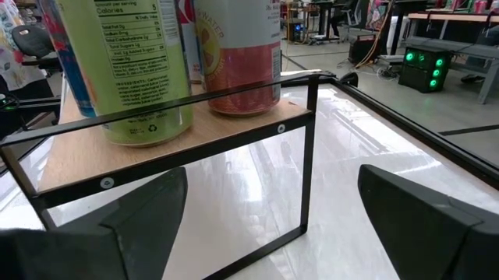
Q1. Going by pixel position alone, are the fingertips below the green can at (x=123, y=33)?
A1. Yes.

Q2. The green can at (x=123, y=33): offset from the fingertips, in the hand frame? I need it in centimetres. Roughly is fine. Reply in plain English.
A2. To land the fingertips on the green can at (x=123, y=33), translate the gripper 8 cm left, 6 cm up and 6 cm forward.

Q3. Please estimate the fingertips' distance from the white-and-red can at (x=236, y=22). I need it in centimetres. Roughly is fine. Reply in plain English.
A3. The white-and-red can at (x=236, y=22) sits 12 cm from the gripper's fingertips.

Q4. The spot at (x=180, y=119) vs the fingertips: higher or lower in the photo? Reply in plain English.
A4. The spot at (x=180, y=119) is higher in the photo.

